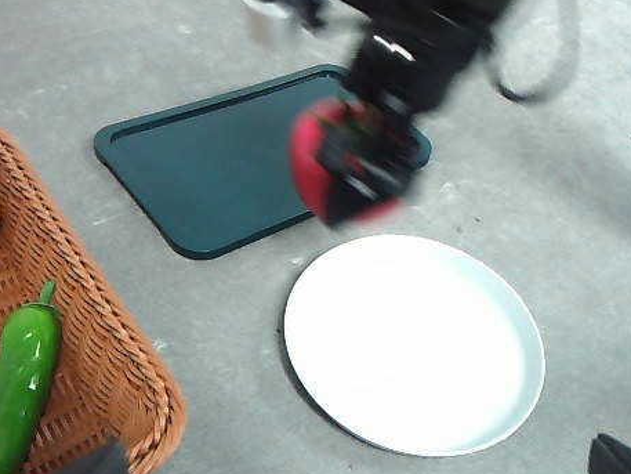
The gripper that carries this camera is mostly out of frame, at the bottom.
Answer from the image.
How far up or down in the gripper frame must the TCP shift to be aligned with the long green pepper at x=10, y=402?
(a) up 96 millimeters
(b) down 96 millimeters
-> b
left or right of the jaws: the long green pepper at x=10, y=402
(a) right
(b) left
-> b
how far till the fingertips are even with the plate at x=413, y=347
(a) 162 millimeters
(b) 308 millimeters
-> b
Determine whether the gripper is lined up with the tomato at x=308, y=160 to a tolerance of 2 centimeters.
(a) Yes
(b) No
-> b
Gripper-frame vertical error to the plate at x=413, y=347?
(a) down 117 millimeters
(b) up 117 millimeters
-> a
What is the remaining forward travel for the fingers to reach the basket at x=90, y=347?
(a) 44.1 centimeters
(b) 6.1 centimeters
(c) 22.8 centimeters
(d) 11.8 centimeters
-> c
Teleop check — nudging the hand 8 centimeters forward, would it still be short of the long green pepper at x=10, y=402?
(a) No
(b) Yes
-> b
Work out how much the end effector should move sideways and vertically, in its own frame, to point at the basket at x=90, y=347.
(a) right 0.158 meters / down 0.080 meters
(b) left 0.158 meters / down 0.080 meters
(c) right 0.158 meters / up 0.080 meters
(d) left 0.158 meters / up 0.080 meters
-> b
